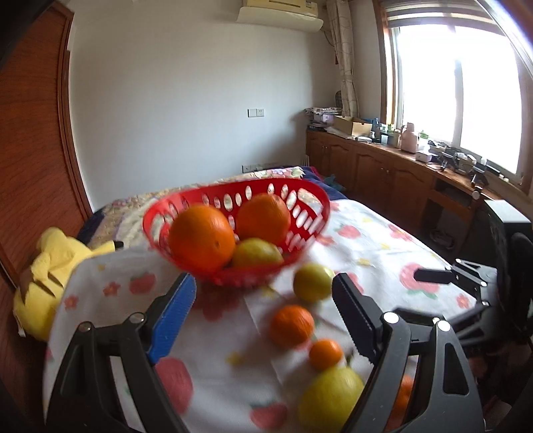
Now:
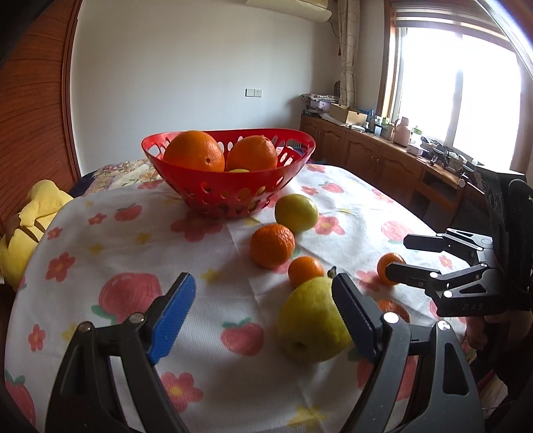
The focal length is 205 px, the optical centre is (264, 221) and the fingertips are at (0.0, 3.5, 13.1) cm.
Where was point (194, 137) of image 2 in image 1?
[198, 219]
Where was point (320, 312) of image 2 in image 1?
[336, 414]
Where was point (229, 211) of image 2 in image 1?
[245, 286]
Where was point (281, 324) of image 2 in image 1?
[302, 411]
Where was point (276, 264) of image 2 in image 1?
[296, 344]
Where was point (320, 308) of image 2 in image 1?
[336, 410]
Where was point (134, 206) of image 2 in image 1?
[146, 274]
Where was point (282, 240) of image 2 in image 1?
[301, 327]
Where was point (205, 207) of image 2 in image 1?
[220, 285]
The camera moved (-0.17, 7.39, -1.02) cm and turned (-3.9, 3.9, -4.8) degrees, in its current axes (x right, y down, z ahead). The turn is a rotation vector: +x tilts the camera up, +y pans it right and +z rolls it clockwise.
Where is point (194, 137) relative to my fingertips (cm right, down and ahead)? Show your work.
Match in image 1: (198, 219)
Lens distortion: too large to triangulate
Estimated depth ≈ 21.7 cm
Right of the camera ≈ -8.4 cm
Down from the camera ≈ -9.9 cm
Offset = (right, down, depth) - fingertips = (-8.4, -9.9, 21.7) - (0.0, 3.5, 13.1) = (-8.4, -13.4, 8.6) cm
If I closed now, would that point be between the fingertips? no
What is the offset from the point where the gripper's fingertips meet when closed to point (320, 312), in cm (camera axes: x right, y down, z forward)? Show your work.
Match in image 1: (336, 414)
Lens distortion: too large to triangulate
Estimated depth ≈ 11.3 cm
Right of the camera ≈ 3.4 cm
Down from the camera ≈ 5.6 cm
Offset = (right, down, depth) - fingertips = (3.4, 5.6, 11.3) - (0.0, 3.5, 13.1) = (3.4, 2.1, -1.8) cm
If I closed now, would that point be between the fingertips? maybe
